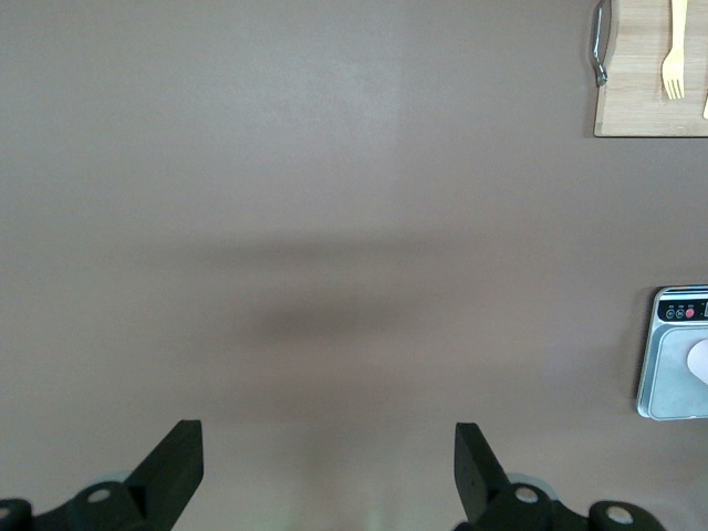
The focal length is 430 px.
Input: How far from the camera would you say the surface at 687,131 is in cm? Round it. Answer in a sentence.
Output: The camera is separated from the surface at 687,131 by 53 centimeters.
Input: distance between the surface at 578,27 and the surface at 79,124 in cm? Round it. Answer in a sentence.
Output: As the crow flies, the surface at 578,27 to the surface at 79,124 is 59 centimeters.
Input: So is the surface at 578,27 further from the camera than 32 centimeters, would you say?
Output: yep
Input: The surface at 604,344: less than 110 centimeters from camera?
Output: yep
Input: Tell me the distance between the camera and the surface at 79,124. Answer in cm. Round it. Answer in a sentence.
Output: Relative to the camera, the surface at 79,124 sits at a depth of 48 centimeters.
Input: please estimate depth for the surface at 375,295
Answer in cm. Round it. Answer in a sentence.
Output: From where the picture was taken, the surface at 375,295 is about 56 centimeters away.
